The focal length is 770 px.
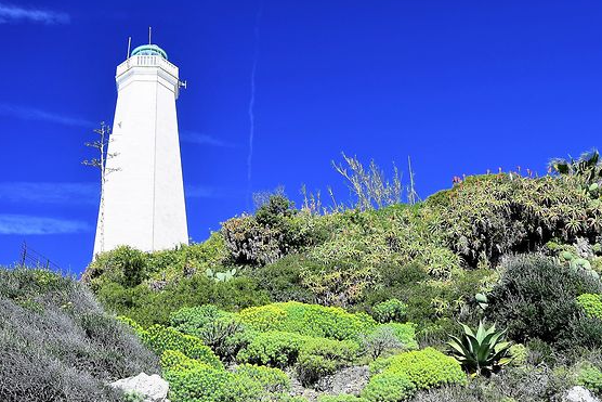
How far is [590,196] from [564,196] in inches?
40.9

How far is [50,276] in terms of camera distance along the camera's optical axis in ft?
46.4

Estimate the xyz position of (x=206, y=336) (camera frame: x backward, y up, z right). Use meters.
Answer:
(-14.12, -2.49, -1.74)

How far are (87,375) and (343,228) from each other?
12391mm

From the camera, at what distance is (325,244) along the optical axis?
20.7 meters

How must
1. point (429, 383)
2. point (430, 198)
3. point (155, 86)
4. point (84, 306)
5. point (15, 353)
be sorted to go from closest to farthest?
point (15, 353) → point (429, 383) → point (84, 306) → point (430, 198) → point (155, 86)

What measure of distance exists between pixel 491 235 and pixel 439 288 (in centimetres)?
272

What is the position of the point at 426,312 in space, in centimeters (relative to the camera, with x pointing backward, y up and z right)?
(-1606, -236, 264)

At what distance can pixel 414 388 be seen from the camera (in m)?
11.3

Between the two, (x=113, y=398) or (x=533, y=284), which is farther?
(x=533, y=284)

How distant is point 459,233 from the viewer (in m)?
19.1

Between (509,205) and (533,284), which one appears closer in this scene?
(533,284)

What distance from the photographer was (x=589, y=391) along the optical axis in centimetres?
1121

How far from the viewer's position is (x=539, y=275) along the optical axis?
1508 centimetres

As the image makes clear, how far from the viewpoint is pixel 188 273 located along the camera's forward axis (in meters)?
20.8

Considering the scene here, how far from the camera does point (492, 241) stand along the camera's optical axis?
18.9 metres

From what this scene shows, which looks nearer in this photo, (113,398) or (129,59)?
(113,398)

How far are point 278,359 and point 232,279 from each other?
603cm

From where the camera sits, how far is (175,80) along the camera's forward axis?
3410 centimetres

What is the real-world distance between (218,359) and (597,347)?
21.8 feet

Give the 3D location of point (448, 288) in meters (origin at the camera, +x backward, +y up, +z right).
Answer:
(-16.92, -1.96, 3.29)

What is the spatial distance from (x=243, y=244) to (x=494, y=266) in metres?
6.81

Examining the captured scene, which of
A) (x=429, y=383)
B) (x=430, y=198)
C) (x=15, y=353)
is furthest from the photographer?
(x=430, y=198)
